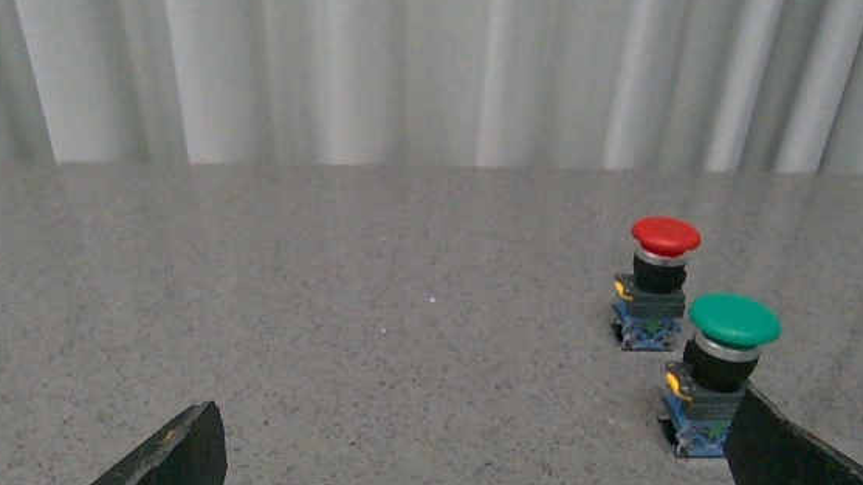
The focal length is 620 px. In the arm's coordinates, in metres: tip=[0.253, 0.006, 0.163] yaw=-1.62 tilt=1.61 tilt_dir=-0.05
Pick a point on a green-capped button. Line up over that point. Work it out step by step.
Green-capped button: at (719, 372)
Where the gripper would land: below the picture
Error right in the picture ≈ 0.133 m
Error up in the picture ≈ 0.149 m
Picture right, in the arm's axes = (cos(yaw), sin(yaw)) = (cos(-1.62), sin(-1.62)) = (-0.049, -0.999)
Picture up, in the arm's axes = (-sin(yaw), cos(yaw)) = (0.999, -0.049)
Move = error right * picture right + error up * picture up = 0.133 * (-0.049, -0.999) + 0.149 * (0.999, -0.049) = (0.142, -0.140) m
New position = tip + move = (0.253, 0.006) + (0.142, -0.140) = (0.395, -0.134) m
Length of the move = sqrt(0.142^2 + (-0.140)^2) = 0.199 m
Lined up already (within 0.02 m)? 0.199 >= 0.02, so no
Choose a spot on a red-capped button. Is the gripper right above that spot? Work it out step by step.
Red-capped button: at (657, 282)
Where the gripper would land: below the picture
Error right in the picture ≈ 0.137 m
Error up in the picture ≈ 0.240 m
Picture right, in the arm's axes = (cos(yaw), sin(yaw)) = (cos(-1.62), sin(-1.62)) = (-0.049, -0.999)
Picture up, in the arm's axes = (-sin(yaw), cos(yaw)) = (0.999, -0.049)
Move = error right * picture right + error up * picture up = 0.137 * (-0.049, -0.999) + 0.240 * (0.999, -0.049) = (0.233, -0.149) m
New position = tip + move = (0.253, 0.006) + (0.233, -0.149) = (0.486, -0.143) m
Length of the move = sqrt(0.233^2 + (-0.149)^2) = 0.277 m
Lined up (within 0.02 m)? 0.277 >= 0.02, so no
